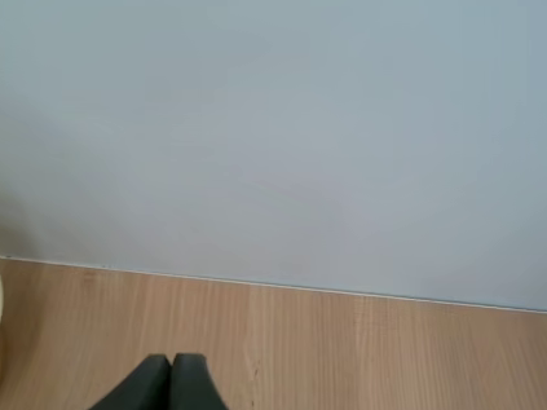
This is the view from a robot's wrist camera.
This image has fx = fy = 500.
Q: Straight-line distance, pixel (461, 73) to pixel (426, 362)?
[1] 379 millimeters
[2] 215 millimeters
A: [2] 215 millimeters
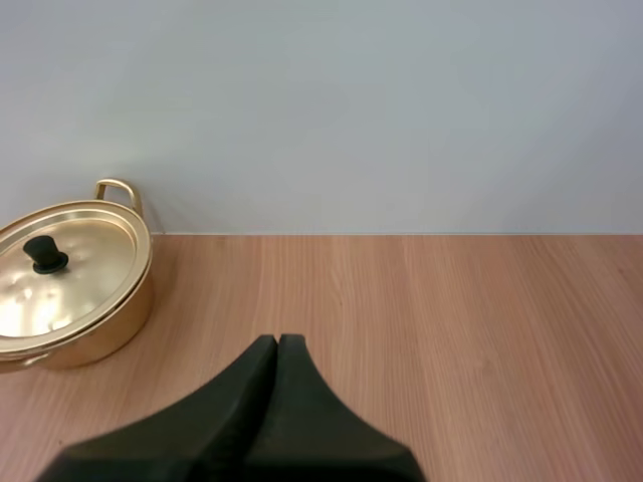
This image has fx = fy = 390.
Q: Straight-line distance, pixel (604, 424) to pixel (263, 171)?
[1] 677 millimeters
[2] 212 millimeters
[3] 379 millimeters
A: [3] 379 millimeters
